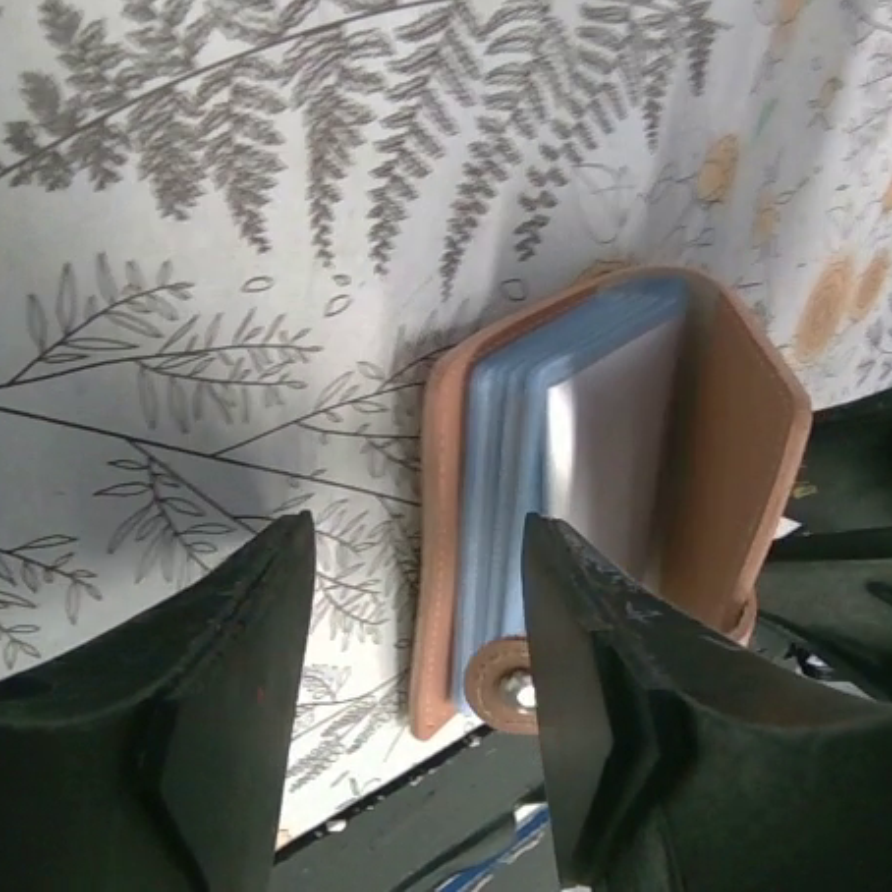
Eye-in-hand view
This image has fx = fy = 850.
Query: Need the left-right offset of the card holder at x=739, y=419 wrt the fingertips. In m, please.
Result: About 0.069m to the right, I think.
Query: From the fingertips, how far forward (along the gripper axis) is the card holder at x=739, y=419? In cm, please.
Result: 3.9cm along the approach axis.
